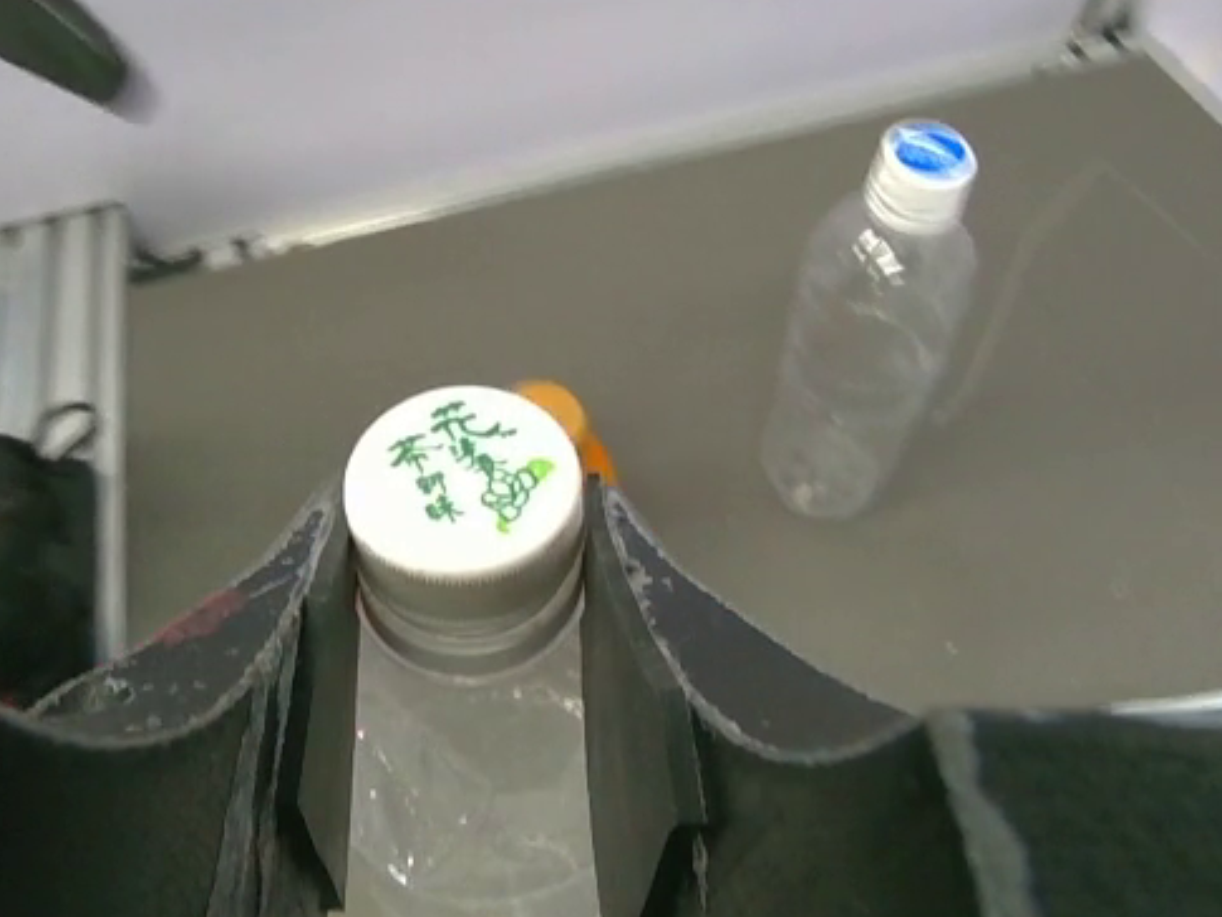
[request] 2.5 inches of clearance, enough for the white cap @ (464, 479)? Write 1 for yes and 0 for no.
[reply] 1
